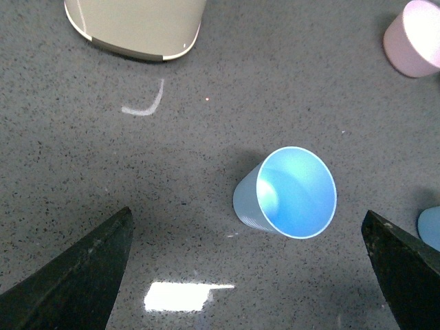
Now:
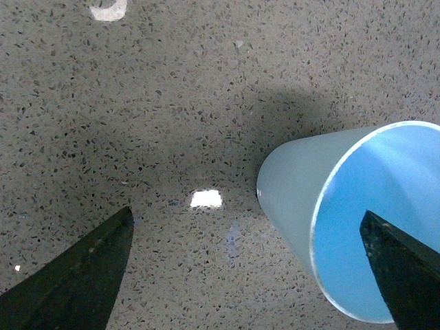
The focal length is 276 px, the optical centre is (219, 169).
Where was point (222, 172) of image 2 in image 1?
[213, 189]
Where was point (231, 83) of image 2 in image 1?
[221, 142]
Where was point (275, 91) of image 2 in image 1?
[244, 149]
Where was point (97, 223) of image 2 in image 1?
[138, 208]
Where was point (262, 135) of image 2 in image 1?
[237, 172]
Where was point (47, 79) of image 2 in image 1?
[128, 128]
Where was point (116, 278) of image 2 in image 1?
on the gripper
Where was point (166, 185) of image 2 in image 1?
[181, 192]
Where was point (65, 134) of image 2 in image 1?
[131, 156]
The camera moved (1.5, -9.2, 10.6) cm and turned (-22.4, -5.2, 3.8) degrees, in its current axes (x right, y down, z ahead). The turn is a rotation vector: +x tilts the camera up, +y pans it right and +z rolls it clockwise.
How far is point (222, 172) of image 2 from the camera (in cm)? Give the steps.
Match in image 1: (213, 189)
Lens distortion: small
With the camera's turn undone = (213, 189) rotated by (22.4, 5.2, -3.8) degrees = (236, 77)
Parallax in y = 77 - 172 = -95 px
Pixels from centre = 77 - 169 = -92 px
Depth = (focal length * move down - pixels from centre * move ahead) / parallax = (276 * (-9.2) - (-92) * 10.6) / (-95) = (-2539.2 - (-975.2)) / (-95) = -1564 / (-95) = 16.5 cm
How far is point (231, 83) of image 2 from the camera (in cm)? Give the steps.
Match in image 1: (221, 142)
Lens distortion: small
With the camera's turn undone = (221, 142) rotated by (22.4, 5.2, -3.8) degrees = (242, 21)
Parallax in y = 21 - 83 = -62 px
Pixels from centre = 21 - 169 = -148 px
Depth = (focal length * move down - pixels from centre * move ahead) / parallax = (276 * (-9.2) - (-148) * 10.6) / (-62) = (-2539.2 - (-1568.8)) / (-62) = -970.4 / (-62) = 15.7 cm
